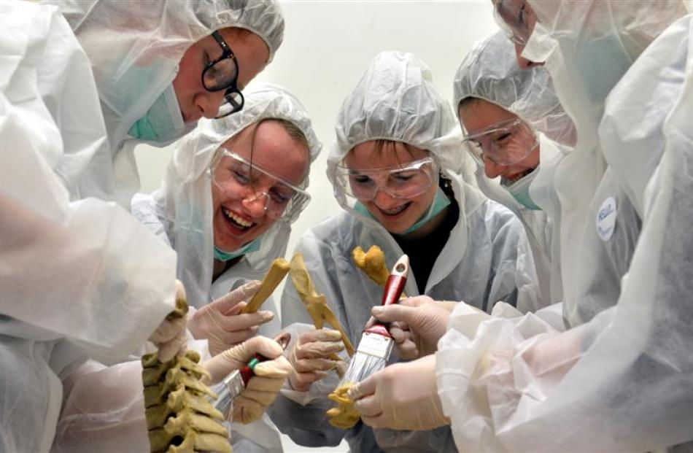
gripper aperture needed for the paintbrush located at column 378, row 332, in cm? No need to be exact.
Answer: 4 cm
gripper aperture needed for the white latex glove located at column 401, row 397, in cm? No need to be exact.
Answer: 11 cm
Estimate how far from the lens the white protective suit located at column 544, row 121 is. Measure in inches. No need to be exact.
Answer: 82 in
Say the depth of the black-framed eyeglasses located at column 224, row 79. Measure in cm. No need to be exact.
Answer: 189 cm
